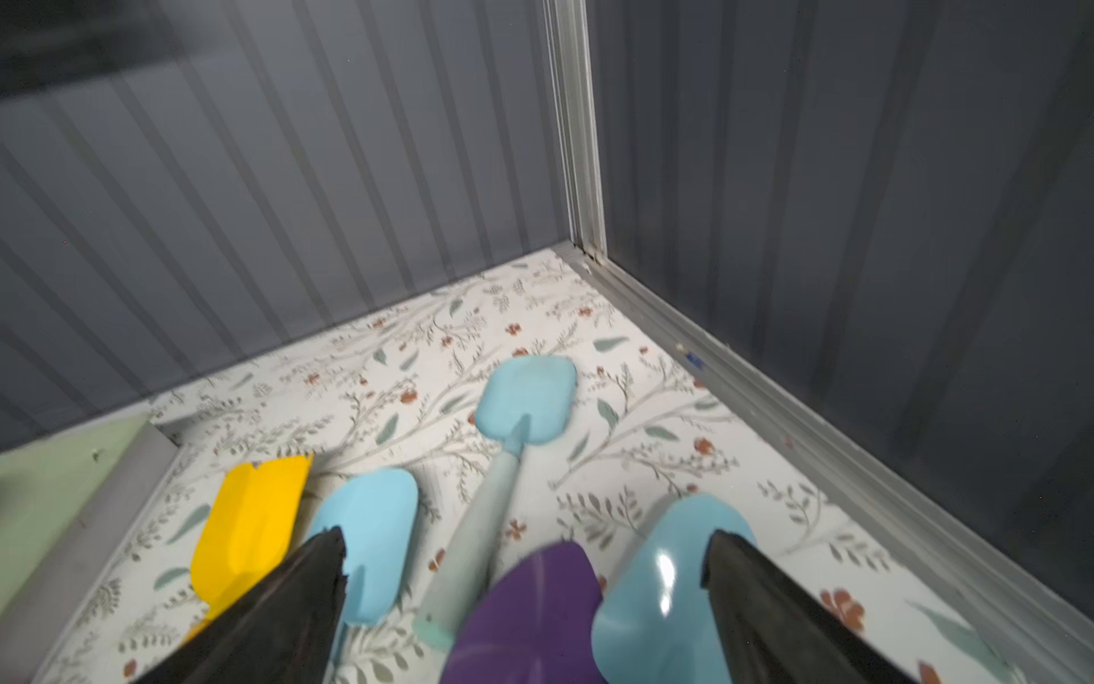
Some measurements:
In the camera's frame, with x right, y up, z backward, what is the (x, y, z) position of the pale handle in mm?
[-39, -121, -196]
